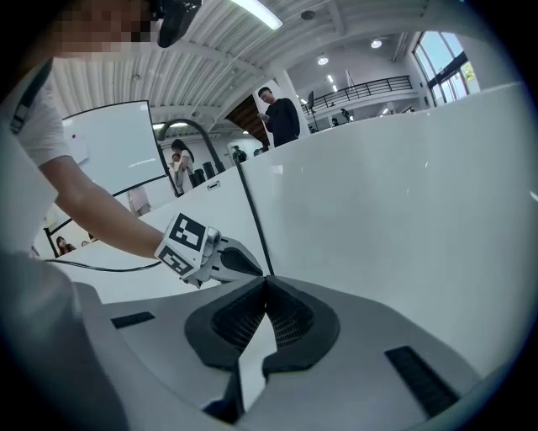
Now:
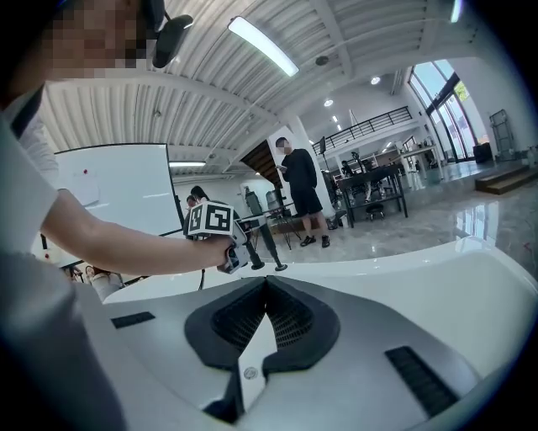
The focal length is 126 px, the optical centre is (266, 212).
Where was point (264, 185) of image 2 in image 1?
[252, 144]
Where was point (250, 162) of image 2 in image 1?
[235, 119]
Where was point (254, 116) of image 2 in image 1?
[237, 70]
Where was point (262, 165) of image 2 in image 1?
[249, 122]
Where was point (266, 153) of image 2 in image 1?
[252, 109]
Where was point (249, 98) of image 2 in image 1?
[231, 52]
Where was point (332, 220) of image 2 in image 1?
hidden
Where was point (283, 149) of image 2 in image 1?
[266, 98]
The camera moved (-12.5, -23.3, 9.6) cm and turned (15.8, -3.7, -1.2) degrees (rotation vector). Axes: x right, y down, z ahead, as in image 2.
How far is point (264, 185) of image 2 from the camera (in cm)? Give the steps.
In image 1: (252, 144)
Lens distortion: small
Without the rotation = (252, 144) rotated by (-15.8, 3.7, 1.2) degrees = (262, 184)
Parallax in x = 262 - 264 = -2 px, too small to triangulate
Estimated depth ≈ 588.3 cm
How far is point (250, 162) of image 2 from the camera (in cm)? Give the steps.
In image 1: (235, 119)
Lens distortion: too large to triangulate
Estimated depth ≈ 447.8 cm
